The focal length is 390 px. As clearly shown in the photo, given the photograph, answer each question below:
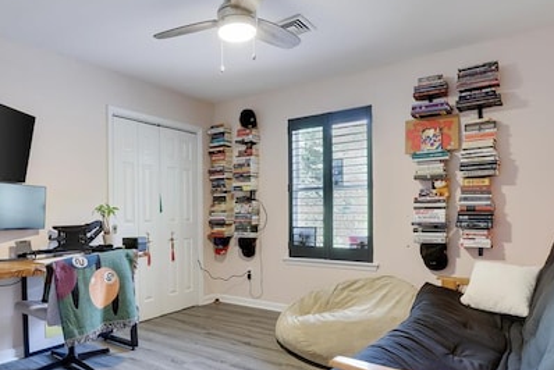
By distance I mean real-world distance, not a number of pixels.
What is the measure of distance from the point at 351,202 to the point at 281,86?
4.83 feet

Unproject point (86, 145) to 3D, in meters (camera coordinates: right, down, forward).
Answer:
(-1.70, -0.36, 3.31)

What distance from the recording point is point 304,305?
350 centimetres

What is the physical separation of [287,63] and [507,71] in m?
1.72

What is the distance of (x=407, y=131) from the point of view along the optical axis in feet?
12.6

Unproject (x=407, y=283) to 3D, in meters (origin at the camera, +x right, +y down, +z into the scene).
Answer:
(1.05, 0.83, 3.46)

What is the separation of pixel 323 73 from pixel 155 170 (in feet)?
6.45

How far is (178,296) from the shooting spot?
4.28 m

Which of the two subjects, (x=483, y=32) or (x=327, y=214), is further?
(x=327, y=214)

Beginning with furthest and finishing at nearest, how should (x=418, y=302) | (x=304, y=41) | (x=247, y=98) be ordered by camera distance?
(x=247, y=98) > (x=304, y=41) > (x=418, y=302)

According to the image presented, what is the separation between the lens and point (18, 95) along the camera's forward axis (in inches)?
111

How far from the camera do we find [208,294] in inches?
184

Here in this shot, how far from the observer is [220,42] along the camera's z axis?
3.14 m

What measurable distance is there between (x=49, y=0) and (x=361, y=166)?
117 inches

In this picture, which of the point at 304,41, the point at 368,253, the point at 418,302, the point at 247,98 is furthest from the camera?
the point at 247,98

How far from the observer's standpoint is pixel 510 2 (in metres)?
2.93

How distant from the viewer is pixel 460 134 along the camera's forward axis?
362cm

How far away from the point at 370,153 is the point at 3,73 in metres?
3.24

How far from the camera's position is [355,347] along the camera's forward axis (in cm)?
279

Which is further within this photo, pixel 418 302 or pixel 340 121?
pixel 340 121

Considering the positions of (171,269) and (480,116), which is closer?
(480,116)

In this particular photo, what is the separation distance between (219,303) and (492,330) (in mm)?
3066

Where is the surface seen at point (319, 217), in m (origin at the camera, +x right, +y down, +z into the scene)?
(0.41, 0.35, 4.25)
